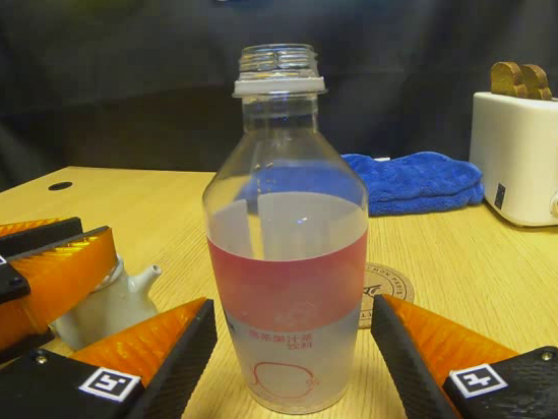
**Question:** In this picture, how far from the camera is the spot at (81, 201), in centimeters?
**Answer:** I'd estimate 49.3 cm.

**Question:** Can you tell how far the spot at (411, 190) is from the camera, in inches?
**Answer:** Depth: 15.2 in.

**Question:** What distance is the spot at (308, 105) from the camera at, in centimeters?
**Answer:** Around 9.3 cm.

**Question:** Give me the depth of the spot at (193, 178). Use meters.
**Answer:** It's roughly 0.605 m from the lens.

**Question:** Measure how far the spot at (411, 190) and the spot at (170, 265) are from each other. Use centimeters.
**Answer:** Around 29.9 cm.

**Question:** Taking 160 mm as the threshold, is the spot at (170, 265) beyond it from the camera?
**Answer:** yes

